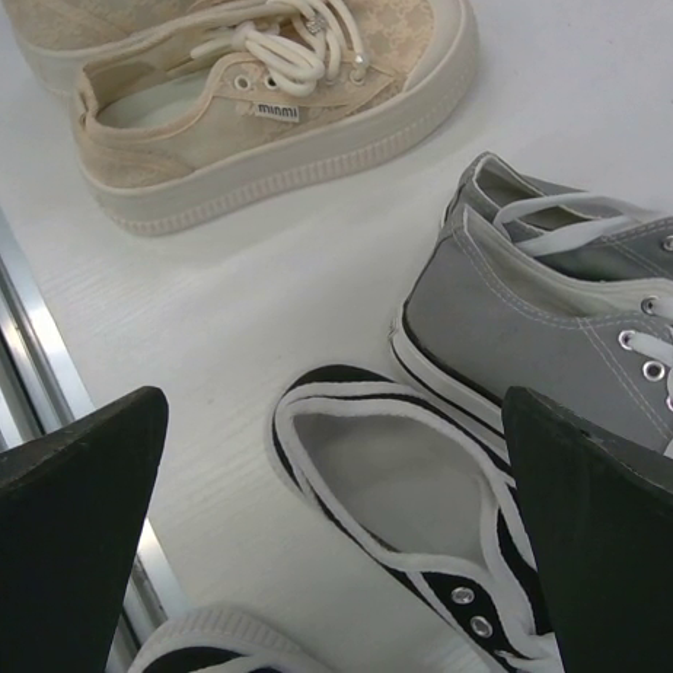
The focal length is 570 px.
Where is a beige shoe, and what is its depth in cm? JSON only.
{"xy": [303, 89], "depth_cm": 28.6}
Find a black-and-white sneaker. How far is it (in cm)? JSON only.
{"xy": [410, 484], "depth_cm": 29.8}
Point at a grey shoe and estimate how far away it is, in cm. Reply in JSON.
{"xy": [494, 319], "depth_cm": 25.1}
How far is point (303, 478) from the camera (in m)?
0.232
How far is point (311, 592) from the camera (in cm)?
28.5
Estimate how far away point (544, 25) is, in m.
0.377
